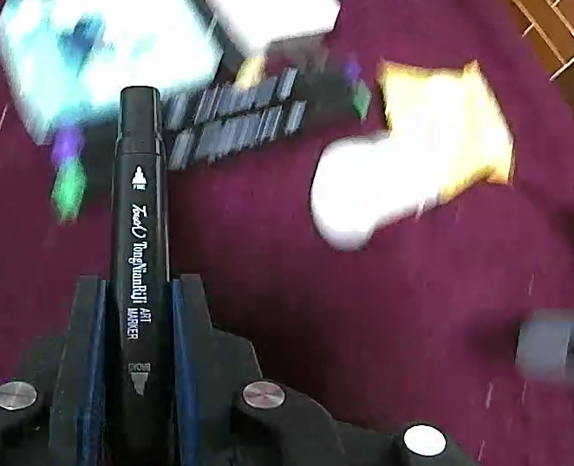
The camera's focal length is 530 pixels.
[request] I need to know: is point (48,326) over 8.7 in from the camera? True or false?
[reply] False
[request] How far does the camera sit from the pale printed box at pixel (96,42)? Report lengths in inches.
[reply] 7.1
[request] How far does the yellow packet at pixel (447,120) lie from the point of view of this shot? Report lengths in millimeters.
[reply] 250
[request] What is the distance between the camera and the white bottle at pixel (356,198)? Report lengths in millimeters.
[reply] 204
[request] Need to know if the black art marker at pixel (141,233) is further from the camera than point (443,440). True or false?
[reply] True
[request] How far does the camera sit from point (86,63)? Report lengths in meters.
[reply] 0.175
